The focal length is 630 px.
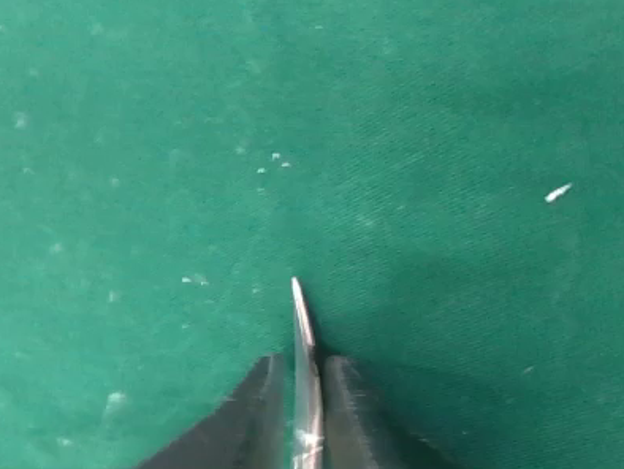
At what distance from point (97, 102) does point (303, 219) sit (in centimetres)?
6.5

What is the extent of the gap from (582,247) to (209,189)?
0.083 m

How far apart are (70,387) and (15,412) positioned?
0.124ft

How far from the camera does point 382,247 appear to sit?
130mm

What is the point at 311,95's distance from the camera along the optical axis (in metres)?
0.131

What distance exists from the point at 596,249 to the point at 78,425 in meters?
0.166

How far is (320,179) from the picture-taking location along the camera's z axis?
134mm

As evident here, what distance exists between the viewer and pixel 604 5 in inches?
4.00

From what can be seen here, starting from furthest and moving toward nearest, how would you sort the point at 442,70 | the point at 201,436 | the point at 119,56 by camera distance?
1. the point at 119,56
2. the point at 442,70
3. the point at 201,436

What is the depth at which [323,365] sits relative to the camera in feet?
0.472

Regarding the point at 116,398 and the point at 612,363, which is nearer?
the point at 612,363

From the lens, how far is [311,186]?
0.445 ft

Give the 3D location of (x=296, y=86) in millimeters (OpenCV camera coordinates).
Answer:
(-3, -30, 132)

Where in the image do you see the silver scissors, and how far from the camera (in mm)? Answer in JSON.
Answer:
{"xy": [300, 385], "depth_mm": 146}

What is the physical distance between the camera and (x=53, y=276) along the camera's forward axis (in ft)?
0.614

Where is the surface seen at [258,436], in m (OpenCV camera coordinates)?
(-0.008, 0.031, 0.092)

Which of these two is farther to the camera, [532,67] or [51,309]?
[51,309]

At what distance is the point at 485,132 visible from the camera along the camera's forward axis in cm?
11.5
